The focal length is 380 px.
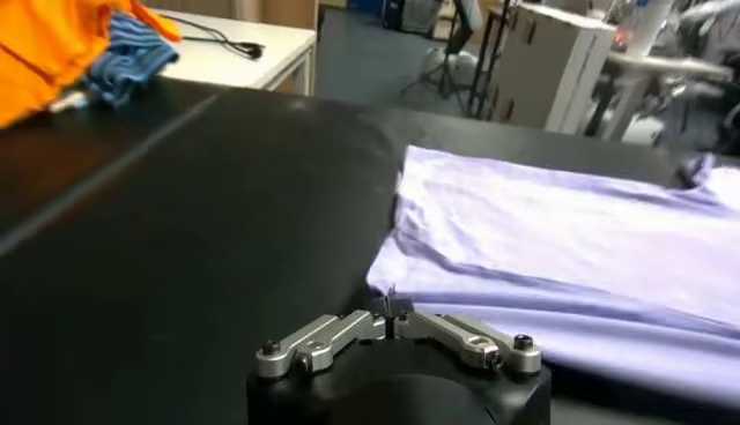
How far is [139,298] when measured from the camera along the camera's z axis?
0.25 m

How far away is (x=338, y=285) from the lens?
279mm

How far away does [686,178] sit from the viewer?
504 mm

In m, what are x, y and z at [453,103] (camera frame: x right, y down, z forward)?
(0.707, -0.938, 3.214)

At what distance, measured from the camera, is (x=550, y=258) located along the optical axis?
329 mm

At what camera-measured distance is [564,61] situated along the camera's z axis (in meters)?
1.18

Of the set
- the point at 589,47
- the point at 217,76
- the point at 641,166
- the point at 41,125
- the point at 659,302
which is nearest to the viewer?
the point at 659,302

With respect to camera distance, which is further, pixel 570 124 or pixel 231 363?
pixel 570 124

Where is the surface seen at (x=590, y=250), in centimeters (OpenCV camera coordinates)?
(20.2, 3.3, 34.6)

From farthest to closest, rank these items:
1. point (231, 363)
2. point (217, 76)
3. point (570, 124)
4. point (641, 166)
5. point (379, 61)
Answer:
point (379, 61) > point (570, 124) > point (217, 76) > point (641, 166) > point (231, 363)

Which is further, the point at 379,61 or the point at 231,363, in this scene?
the point at 379,61

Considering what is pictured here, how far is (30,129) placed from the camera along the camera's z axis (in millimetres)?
418

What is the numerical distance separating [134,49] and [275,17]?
171.9 cm

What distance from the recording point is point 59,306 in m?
0.24

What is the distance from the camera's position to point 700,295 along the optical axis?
30.7cm

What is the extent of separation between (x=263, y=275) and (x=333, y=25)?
5.97 metres

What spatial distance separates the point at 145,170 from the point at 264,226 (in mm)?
153

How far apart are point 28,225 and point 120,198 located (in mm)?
66

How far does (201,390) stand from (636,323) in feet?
0.92

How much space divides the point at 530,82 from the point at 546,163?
3.582 ft

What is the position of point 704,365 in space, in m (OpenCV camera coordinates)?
(0.209, 0.095, 0.236)

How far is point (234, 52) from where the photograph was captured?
2.570ft

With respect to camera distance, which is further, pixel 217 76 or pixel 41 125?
pixel 217 76
